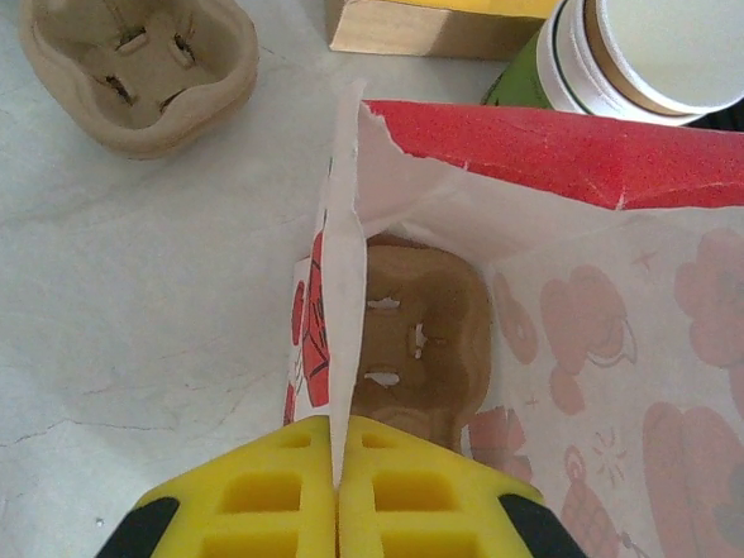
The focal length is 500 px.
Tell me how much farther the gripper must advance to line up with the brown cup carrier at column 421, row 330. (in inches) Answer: 6.9 inches
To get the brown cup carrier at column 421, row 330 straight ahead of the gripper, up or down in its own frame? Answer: Down
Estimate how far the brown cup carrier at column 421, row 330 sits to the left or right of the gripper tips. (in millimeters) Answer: Right: 52 millimeters
